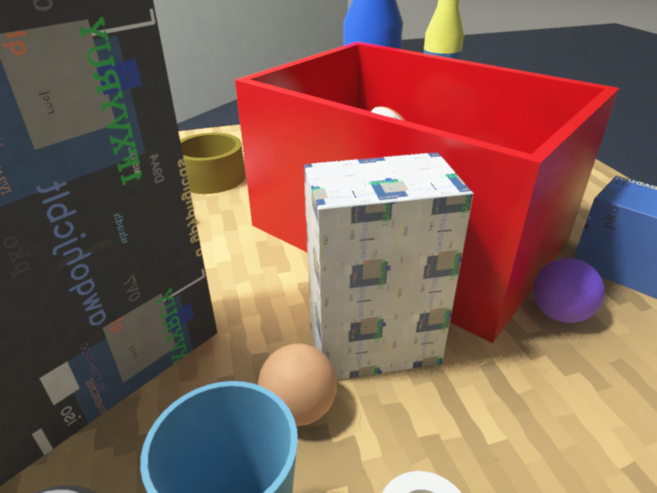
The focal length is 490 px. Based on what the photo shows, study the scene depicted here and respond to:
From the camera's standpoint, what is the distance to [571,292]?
40.9cm

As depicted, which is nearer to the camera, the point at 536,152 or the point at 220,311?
the point at 536,152

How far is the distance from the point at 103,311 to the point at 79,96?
142mm

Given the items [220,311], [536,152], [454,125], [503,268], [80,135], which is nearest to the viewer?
[80,135]

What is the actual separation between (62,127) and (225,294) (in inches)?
9.53

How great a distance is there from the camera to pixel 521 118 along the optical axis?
20.07 inches

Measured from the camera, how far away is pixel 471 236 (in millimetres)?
385

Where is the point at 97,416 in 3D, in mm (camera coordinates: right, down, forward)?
(-171, 126, 363)

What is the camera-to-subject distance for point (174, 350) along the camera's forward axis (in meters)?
0.400

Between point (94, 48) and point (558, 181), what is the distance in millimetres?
340

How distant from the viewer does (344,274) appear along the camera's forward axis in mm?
330

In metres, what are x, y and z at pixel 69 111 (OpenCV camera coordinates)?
(-0.142, -0.074, 0.268)

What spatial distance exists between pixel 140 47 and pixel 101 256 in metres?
0.132

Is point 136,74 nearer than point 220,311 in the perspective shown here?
Yes

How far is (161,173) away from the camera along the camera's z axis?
1.076 ft

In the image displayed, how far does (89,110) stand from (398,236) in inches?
7.82

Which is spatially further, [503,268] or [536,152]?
[503,268]

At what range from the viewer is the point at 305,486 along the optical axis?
0.321 m

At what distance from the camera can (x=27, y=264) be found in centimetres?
28.1

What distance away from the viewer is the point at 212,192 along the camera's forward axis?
25.27 inches

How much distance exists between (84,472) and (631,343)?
1.443 ft

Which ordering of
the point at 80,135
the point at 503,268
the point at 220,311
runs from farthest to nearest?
the point at 220,311 → the point at 503,268 → the point at 80,135

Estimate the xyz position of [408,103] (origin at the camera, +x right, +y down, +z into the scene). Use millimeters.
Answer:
(96, -171, 588)
